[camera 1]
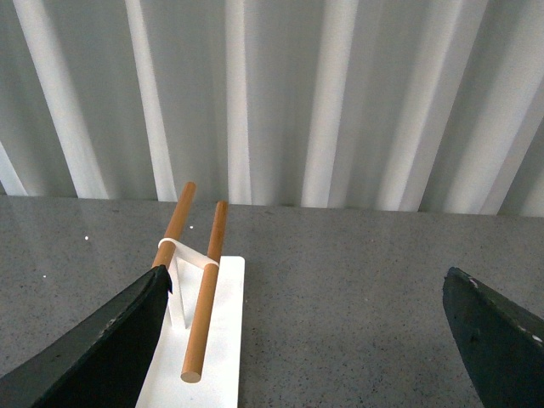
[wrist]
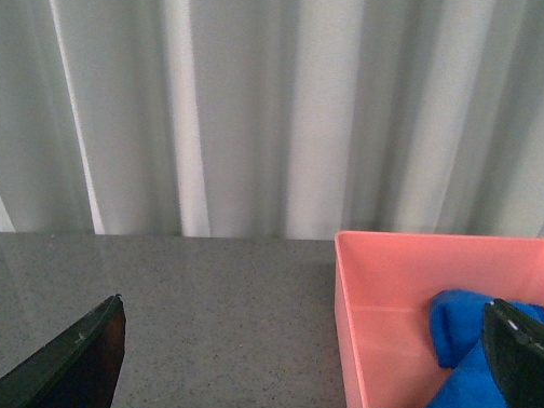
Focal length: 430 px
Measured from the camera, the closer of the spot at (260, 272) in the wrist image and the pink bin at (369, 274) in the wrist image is the pink bin at (369, 274) in the wrist image.
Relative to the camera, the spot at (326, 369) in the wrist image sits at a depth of 0.445 meters.
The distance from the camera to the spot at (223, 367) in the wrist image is 0.446 meters.
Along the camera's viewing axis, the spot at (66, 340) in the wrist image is 0.080 meters out.
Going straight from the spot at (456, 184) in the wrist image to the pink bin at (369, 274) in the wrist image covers 0.212 meters.
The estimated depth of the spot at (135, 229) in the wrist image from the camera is 0.689 meters.
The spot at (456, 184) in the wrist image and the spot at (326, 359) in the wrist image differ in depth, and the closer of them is the spot at (326, 359) in the wrist image.
